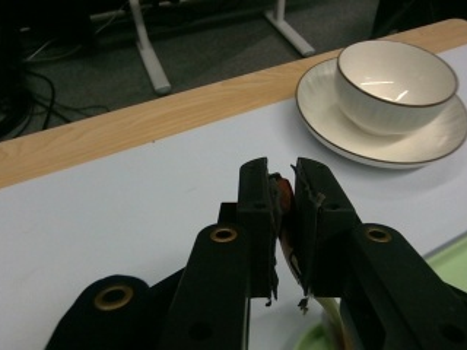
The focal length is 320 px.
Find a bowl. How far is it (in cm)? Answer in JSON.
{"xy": [394, 82], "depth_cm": 34.9}
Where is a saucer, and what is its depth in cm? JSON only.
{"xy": [403, 150], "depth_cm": 32.8}
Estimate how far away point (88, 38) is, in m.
1.411
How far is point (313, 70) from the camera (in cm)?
37.6
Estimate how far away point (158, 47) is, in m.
1.637
